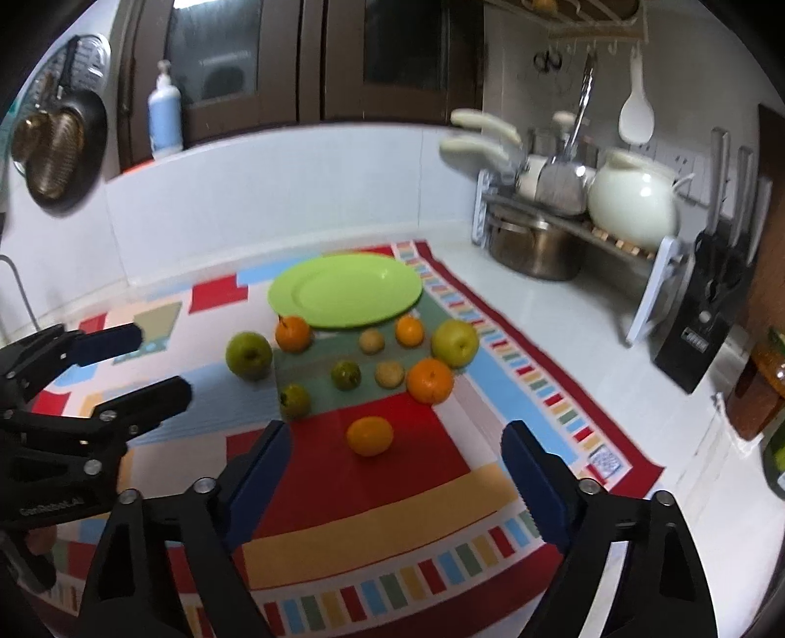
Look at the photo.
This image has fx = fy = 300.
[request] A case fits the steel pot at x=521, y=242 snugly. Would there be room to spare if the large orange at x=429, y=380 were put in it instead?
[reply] Yes.
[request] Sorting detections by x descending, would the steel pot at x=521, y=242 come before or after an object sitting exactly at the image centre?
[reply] Before.
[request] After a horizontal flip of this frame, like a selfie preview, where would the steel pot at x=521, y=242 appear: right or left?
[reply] Left.
